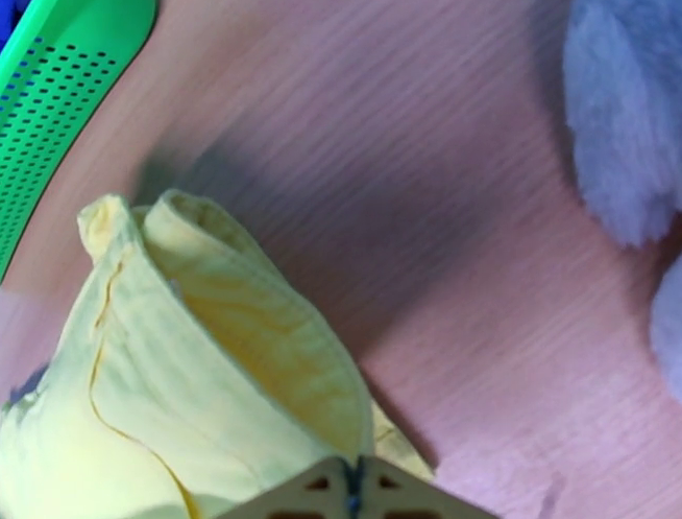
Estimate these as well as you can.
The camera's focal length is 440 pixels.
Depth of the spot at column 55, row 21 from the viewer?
about 14.1 cm
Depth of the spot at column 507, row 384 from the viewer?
about 14.9 cm
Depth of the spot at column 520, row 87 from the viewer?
about 14.4 cm
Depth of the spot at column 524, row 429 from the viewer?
about 14.7 cm
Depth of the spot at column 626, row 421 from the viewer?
about 13.1 cm
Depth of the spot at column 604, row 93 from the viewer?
about 10.1 cm
